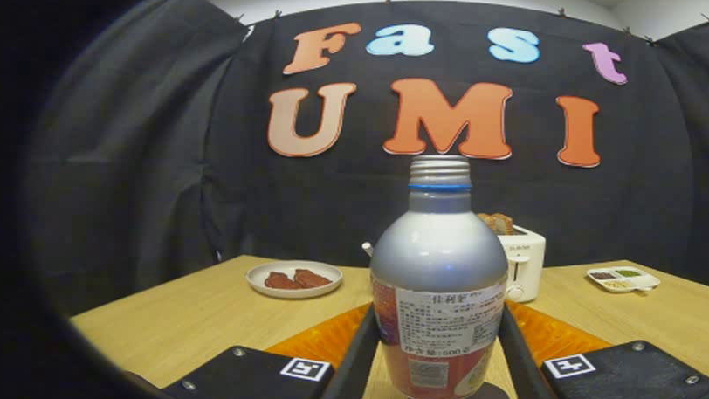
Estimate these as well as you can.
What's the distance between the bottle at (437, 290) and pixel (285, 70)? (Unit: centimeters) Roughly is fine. 109 cm
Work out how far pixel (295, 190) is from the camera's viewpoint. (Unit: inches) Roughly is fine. 38 in
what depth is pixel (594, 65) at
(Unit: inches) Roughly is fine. 23 in
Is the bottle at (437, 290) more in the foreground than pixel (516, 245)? yes
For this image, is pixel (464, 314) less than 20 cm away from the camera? yes
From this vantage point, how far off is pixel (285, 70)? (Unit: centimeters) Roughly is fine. 96 cm
